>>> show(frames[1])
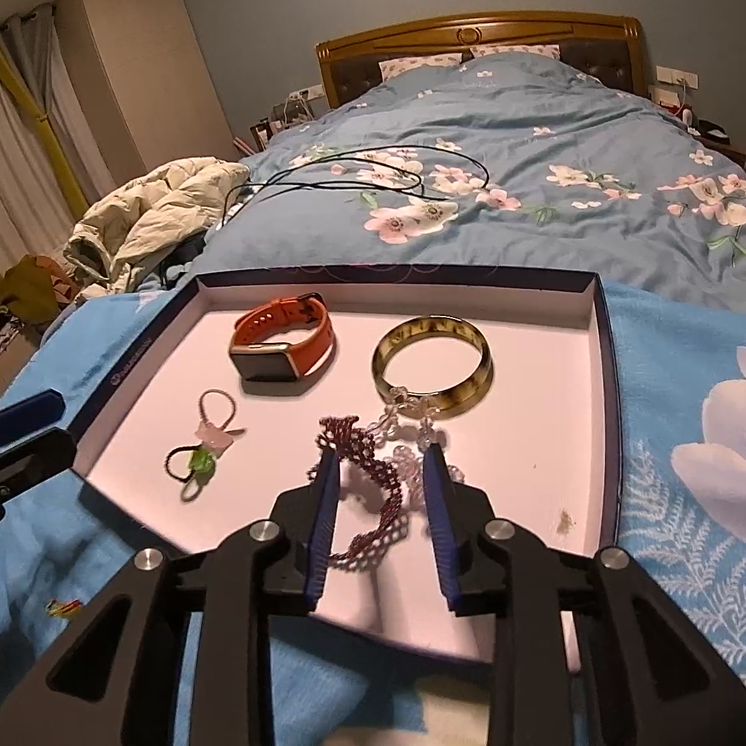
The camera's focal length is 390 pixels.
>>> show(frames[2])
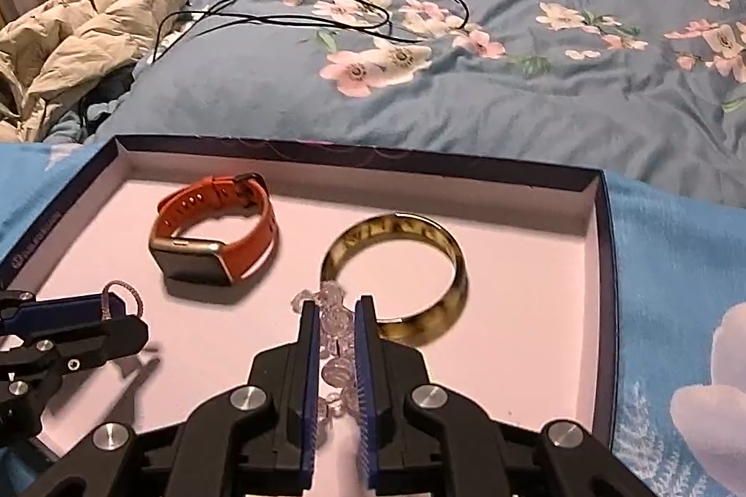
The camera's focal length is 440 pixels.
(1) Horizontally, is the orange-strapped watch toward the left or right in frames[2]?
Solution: left
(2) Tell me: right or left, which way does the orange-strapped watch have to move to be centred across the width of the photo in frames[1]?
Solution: right
